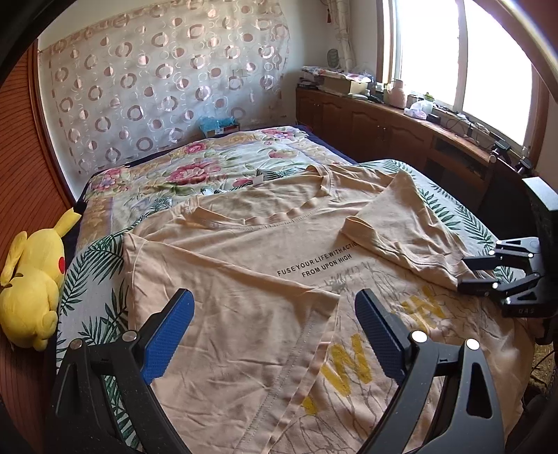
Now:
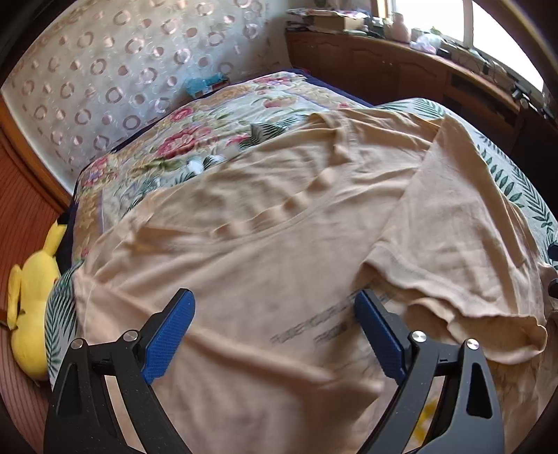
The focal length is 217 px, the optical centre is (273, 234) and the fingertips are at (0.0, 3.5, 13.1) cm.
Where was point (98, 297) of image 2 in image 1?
[150, 247]
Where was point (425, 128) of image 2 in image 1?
[383, 179]
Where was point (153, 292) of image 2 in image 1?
[201, 247]
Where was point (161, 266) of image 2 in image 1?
[207, 234]
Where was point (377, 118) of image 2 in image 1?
[351, 172]
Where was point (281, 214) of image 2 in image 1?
[286, 216]
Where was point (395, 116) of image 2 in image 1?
[364, 171]
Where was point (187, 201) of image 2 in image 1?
[227, 203]
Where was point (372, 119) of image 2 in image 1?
[347, 172]
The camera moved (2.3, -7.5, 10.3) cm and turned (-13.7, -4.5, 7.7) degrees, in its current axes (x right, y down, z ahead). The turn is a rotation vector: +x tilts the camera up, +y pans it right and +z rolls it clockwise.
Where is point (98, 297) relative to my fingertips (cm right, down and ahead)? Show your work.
In image 1: (150, 247)
Lens distortion: too large to triangulate
Estimated depth ≈ 13.6 cm
Right of the camera ≈ -15.4 cm
Down from the camera ≈ 5.4 cm
Offset = (right, down, depth) - fingertips = (-15.4, 5.4, 13.6) - (0.0, 3.5, 13.1) = (-15.4, 1.9, 0.5) cm
Between the fingers? no
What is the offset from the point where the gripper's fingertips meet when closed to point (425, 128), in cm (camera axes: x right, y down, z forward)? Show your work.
In image 1: (383, 179)
Lens distortion: too large to triangulate
Estimated depth ≈ 18.1 cm
Right of the camera ≈ 17.5 cm
Down from the camera ≈ -12.3 cm
Offset = (right, down, depth) - fingertips = (17.5, -12.3, 18.1) - (0.0, 3.5, 13.1) = (17.5, -15.8, 5.0) cm
Between the fingers? no
